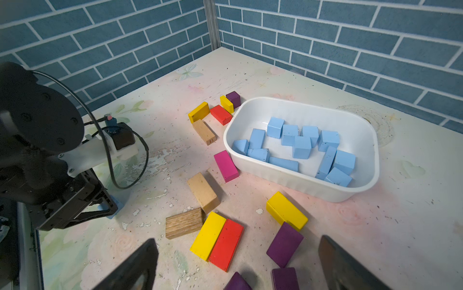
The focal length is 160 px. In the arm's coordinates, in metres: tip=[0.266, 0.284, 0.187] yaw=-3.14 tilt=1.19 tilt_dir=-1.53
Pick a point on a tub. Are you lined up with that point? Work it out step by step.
Tub: at (300, 187)
Spot straight below the gripper: (245, 279)
Error right in the image: about 0.095 m
Error up in the image: about 0.113 m
Image right, in the arm's axes = (cos(yaw), sin(yaw)) = (cos(-3.14), sin(-3.14)) = (-1.000, -0.002)
Image up, in the arm's axes = (-sin(yaw), cos(yaw)) = (0.002, -1.000)
Move = error right * image right + error up * image up = 0.095 * (-1.000, -0.002) + 0.113 * (0.002, -1.000) = (-0.095, -0.113) m
Target = tip + move = (0.266, 0.284) + (-0.095, -0.113) = (0.171, 0.171) m
Distance to move = sqrt((-0.095)^2 + (-0.113)^2) = 0.148 m
Lined up (within 0.02 m)? 0.148 >= 0.02, so no
